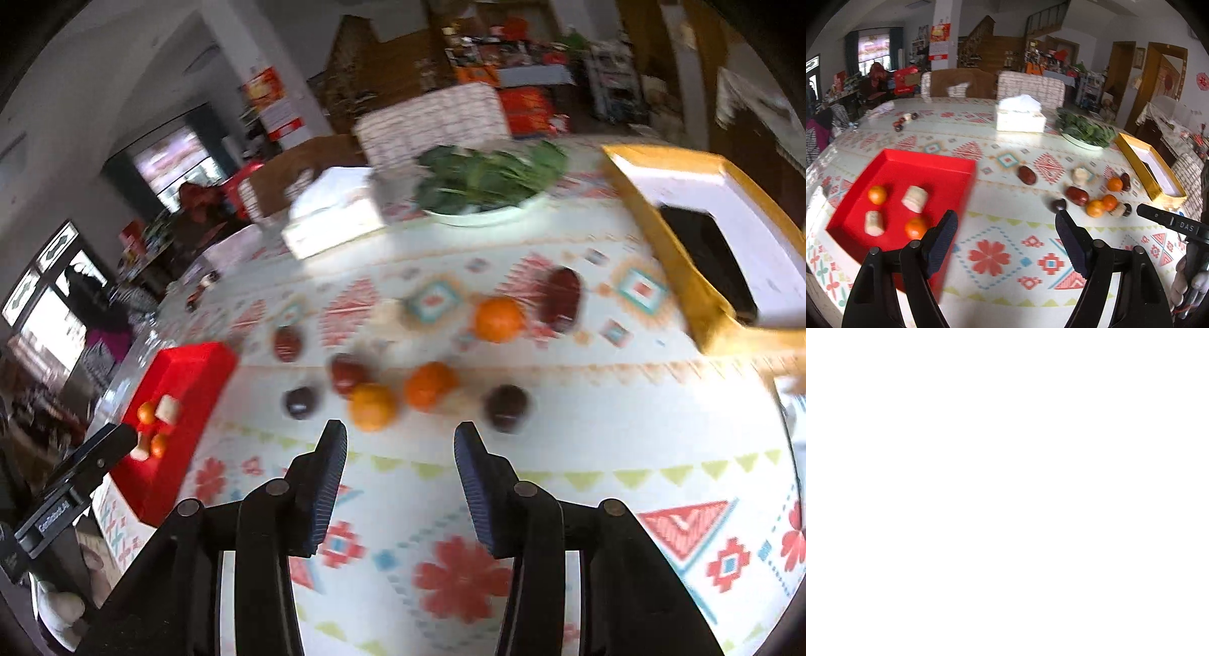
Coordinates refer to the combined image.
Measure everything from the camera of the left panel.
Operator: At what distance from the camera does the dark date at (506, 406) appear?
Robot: about 16.5 cm
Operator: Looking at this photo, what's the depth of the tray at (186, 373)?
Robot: about 39.2 cm
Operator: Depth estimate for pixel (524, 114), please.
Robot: about 149.2 cm
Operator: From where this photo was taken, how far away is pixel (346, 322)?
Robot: about 30.6 cm
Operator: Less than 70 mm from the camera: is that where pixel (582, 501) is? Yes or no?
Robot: no
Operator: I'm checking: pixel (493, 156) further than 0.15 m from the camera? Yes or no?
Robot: yes
